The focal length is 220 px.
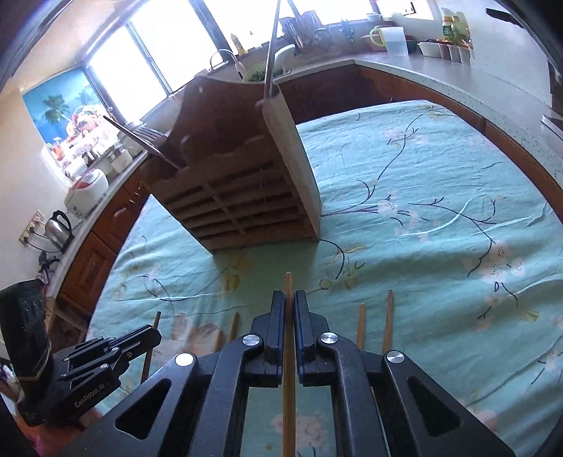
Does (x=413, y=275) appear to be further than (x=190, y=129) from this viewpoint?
No

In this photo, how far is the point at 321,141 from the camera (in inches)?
12.63

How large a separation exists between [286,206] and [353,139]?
7.88 inches

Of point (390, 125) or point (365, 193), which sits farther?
point (390, 125)

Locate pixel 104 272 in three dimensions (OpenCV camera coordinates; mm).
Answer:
(-867, 153, 758)

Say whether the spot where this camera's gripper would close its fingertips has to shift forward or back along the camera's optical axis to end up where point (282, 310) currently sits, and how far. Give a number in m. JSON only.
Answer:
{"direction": "back", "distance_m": 0.027}

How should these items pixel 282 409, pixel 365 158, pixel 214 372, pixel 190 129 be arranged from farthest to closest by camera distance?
pixel 365 158 → pixel 190 129 → pixel 282 409 → pixel 214 372

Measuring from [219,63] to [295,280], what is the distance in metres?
2.012

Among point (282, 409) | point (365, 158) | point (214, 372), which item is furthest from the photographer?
point (365, 158)

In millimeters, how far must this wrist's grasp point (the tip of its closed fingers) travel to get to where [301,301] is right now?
24

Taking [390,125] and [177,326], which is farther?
[390,125]

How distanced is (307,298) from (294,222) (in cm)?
6.6

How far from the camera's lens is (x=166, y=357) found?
175 millimetres

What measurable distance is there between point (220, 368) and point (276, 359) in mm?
22

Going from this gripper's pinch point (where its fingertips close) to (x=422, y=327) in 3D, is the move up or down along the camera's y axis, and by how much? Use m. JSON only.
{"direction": "down", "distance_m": 0.022}

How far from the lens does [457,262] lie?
0.128 meters

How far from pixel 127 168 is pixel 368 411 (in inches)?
66.61

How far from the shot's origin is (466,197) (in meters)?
0.157

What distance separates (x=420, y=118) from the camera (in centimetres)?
27.4

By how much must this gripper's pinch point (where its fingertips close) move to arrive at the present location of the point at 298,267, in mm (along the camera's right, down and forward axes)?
(10, -13, 60)

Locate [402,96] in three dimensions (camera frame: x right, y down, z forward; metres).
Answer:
(0.355, -0.436, 0.477)

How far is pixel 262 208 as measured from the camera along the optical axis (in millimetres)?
178

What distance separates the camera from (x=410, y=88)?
0.399 meters

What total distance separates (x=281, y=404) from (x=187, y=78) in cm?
228.0

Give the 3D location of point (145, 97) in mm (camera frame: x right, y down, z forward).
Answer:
(-1380, -1400, 1435)

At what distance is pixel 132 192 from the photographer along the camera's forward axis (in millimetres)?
1045

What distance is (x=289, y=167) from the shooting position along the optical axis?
0.484ft
